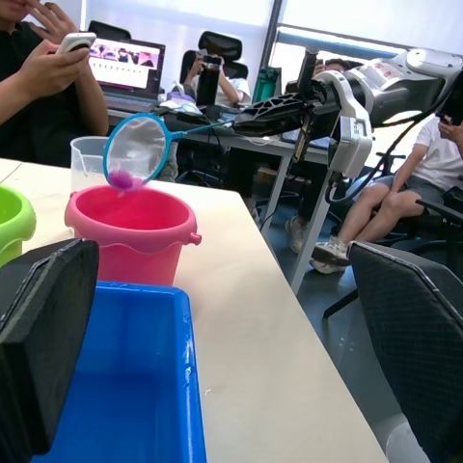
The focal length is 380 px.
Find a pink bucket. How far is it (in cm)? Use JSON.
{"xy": [138, 248], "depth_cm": 32.3}
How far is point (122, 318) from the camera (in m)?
0.257
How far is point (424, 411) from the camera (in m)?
0.071
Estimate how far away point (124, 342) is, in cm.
26.2
